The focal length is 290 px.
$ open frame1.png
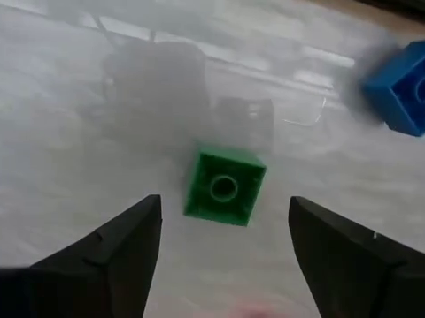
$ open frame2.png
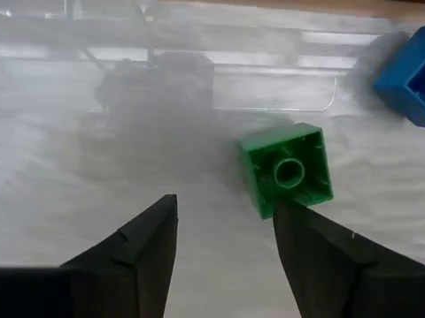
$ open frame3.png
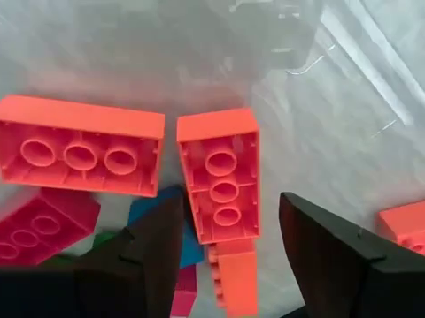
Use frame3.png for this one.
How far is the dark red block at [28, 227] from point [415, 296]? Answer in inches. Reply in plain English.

A straight line from the dark red block at [28, 227] to point [415, 296] would be 5.9 inches long.

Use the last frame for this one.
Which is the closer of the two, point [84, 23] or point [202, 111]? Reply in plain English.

The nearer to the camera, of point [84, 23] and point [202, 111], is point [84, 23].

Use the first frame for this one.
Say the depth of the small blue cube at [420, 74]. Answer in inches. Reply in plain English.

The depth at the small blue cube at [420, 74] is 5.3 inches.

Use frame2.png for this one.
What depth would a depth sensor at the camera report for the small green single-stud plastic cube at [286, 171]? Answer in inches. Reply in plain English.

In camera coordinates, the small green single-stud plastic cube at [286, 171] has a depth of 4.9 inches.

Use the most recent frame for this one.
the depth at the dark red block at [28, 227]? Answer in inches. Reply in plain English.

The camera sees the dark red block at [28, 227] at a depth of 5.3 inches.

